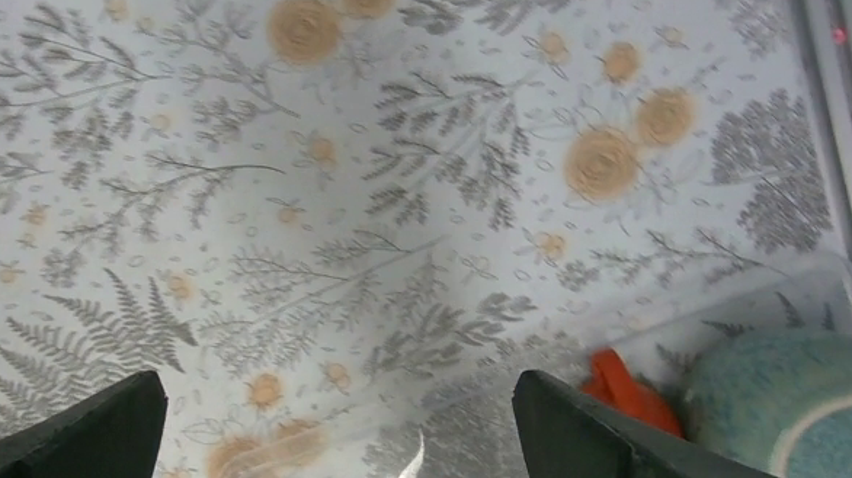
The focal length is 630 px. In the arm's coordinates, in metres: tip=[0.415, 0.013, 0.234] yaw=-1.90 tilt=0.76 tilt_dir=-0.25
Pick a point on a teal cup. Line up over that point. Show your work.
Teal cup: at (825, 417)
Spot straight below the gripper: (374, 295)
Error right in the picture ≈ 0.204 m
Error up in the picture ≈ -0.047 m
Picture right, in the arm's axes = (cos(yaw), sin(yaw)) = (cos(-1.90), sin(-1.90)) = (-0.323, -0.946)
Picture up, in the arm's axes = (-sin(yaw), cos(yaw)) = (0.946, -0.323)
Move = error right · picture right + error up · picture up = 0.204 · (-0.323, -0.946) + (-0.047) · (0.946, -0.323) = (-0.110, -0.178) m
Goal = tip + move = (0.415, 0.013) + (-0.110, -0.178) = (0.305, -0.165) m
Distance to move = √((-0.110)² + (-0.178)²) = 0.209 m
Already lined up (within 0.02 m)? 0.209 ≥ 0.02, so no
